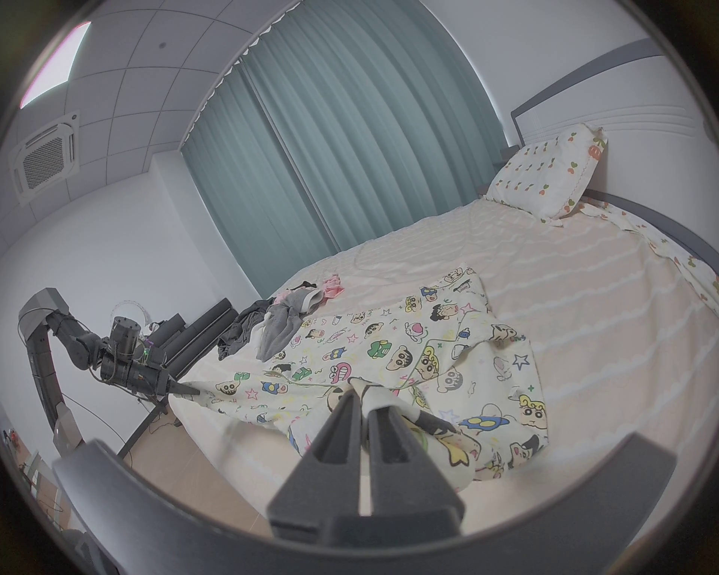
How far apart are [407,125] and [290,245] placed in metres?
1.615

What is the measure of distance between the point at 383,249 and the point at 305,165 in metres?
1.217

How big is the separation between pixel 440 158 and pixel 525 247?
1.209 m

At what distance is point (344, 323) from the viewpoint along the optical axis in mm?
512

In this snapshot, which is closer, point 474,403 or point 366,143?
point 474,403

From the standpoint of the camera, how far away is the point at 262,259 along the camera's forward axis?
2.325m

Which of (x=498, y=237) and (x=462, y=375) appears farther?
(x=498, y=237)

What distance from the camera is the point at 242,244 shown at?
2.304 metres

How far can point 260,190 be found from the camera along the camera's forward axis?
1811 millimetres

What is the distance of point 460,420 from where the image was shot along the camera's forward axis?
181 millimetres

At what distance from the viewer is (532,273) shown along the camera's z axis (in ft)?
1.046

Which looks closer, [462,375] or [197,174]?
[462,375]

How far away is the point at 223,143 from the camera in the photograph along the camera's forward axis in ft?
5.323

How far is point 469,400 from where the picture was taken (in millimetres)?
193

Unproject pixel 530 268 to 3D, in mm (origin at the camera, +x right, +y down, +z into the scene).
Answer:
(368, -41, 332)

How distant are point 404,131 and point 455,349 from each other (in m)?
1.578

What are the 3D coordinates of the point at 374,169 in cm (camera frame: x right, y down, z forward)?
(12.0, -95.6, 140.8)

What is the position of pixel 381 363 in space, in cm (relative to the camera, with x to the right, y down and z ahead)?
(3.9, 13.5, 33.4)

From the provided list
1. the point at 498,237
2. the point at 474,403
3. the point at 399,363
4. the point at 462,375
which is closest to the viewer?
the point at 474,403

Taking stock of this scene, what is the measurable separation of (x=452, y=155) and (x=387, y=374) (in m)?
1.602

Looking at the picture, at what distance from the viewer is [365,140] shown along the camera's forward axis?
1.304 metres

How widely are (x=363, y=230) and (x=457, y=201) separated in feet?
2.736

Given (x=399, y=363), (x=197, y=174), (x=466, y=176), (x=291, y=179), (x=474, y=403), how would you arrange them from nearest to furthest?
(x=474, y=403), (x=399, y=363), (x=466, y=176), (x=291, y=179), (x=197, y=174)
